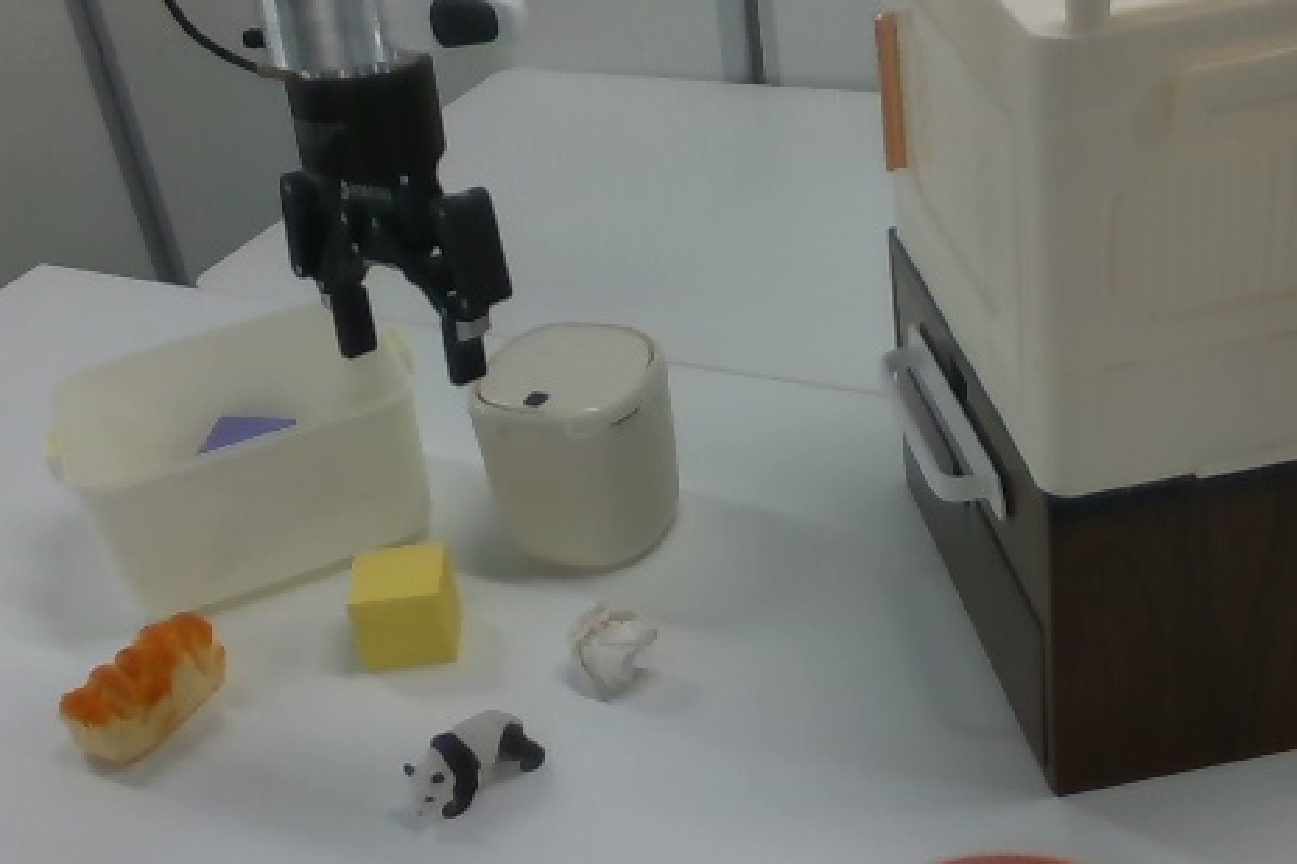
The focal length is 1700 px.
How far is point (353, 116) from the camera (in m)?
0.835
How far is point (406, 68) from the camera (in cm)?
87.4
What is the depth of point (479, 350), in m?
0.885
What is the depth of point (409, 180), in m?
0.855
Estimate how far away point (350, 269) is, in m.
0.941
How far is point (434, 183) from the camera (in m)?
0.865
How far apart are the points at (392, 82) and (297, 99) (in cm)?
5.0
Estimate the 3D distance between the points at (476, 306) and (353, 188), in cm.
9.8
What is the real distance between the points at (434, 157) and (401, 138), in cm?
2.4
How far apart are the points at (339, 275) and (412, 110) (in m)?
0.119
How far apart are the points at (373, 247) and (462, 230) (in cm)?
7.2
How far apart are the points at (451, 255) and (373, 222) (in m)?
0.051
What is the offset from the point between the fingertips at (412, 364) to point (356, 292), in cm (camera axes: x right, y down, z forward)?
-3.4, -4.1, 1.6
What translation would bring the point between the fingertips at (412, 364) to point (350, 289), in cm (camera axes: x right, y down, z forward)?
-3.6, -4.3, 1.4
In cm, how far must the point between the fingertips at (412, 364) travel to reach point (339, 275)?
6.2
